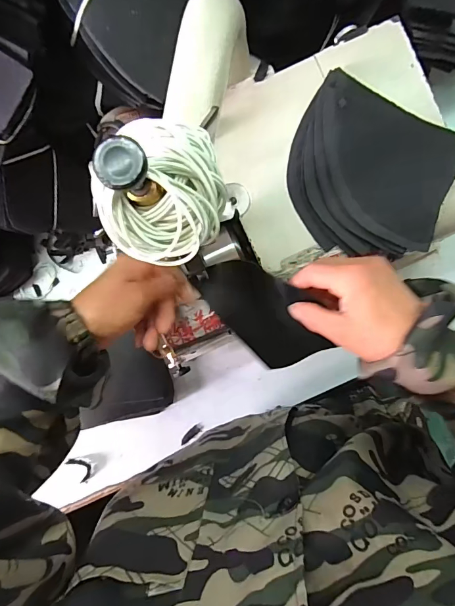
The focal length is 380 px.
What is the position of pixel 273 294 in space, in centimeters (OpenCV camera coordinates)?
(4.3, -0.8, 35.9)

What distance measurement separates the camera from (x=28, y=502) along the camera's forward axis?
30.2cm

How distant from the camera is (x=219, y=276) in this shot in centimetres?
39.0

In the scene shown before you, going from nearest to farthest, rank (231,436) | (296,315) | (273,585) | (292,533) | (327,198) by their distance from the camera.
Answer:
(273,585) < (292,533) < (296,315) < (327,198) < (231,436)

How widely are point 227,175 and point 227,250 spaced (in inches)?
2.98

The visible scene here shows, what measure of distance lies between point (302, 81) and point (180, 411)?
0.428 m

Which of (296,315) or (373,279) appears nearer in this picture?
(373,279)

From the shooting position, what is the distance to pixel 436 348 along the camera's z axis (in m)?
0.255

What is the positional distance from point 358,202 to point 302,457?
0.246 meters

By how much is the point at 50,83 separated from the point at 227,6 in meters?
0.215

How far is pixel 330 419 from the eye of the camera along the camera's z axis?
0.407 metres

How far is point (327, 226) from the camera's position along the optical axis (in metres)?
0.376

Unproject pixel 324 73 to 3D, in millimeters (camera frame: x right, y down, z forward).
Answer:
(95, -223, 378)

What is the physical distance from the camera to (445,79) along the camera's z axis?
1.740 feet

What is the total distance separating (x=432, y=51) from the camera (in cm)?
41.1

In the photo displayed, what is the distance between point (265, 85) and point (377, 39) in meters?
0.116

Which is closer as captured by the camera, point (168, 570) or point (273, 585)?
point (273, 585)

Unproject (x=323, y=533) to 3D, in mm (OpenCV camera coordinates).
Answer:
(66, 158, 258)

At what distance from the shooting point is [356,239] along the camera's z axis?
0.370 meters

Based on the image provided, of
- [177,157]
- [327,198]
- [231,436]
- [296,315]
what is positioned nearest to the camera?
[177,157]

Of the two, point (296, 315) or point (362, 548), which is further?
point (296, 315)

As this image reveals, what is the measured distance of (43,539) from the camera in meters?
0.323

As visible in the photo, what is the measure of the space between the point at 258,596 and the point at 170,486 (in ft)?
0.516
